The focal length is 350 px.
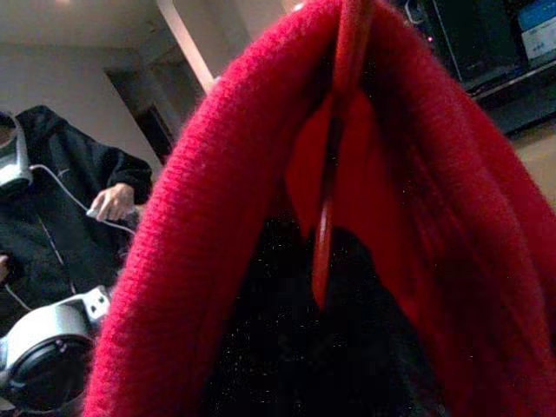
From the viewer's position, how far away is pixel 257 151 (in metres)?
0.06

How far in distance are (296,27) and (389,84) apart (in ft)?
0.07

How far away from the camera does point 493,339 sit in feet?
0.23

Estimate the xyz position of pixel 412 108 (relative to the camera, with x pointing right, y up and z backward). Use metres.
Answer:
(0.025, 0.018, -0.065)

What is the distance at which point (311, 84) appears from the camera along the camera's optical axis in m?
0.06

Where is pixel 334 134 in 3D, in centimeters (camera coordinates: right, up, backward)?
(1.1, 1.4, -7.0)

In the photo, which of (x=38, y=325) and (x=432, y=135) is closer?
(x=432, y=135)

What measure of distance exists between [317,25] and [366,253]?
0.05m

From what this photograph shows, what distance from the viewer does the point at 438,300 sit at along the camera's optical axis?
0.245 ft

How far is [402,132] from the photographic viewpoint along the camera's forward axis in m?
0.07

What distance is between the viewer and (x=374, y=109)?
0.237ft

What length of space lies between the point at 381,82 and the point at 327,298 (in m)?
0.04

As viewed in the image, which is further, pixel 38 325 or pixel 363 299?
pixel 38 325

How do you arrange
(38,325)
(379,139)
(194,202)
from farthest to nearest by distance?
(38,325), (379,139), (194,202)

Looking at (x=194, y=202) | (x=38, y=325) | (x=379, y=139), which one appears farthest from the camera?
(x=38, y=325)

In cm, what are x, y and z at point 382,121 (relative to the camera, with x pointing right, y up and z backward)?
(2.2, 1.7, -7.2)

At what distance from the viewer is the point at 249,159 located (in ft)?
0.20

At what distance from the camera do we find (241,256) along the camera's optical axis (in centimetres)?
6.2

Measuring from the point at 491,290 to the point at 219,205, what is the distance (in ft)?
0.18

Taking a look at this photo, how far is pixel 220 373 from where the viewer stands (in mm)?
60

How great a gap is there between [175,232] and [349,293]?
0.04m

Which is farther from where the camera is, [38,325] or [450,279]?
[38,325]

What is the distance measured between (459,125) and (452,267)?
2.8 cm
